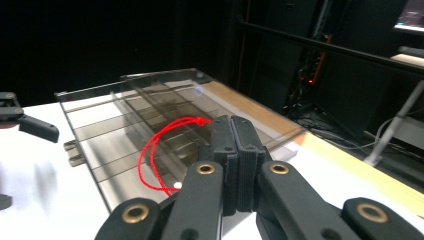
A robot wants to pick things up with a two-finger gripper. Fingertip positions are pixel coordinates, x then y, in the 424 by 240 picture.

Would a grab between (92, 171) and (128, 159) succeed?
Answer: No

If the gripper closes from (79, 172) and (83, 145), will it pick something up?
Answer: No

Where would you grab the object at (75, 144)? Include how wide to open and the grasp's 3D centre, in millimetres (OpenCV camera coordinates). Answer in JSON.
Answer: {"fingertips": [[56, 171], [96, 158]], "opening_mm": 36, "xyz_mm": [-139, 46, 223]}

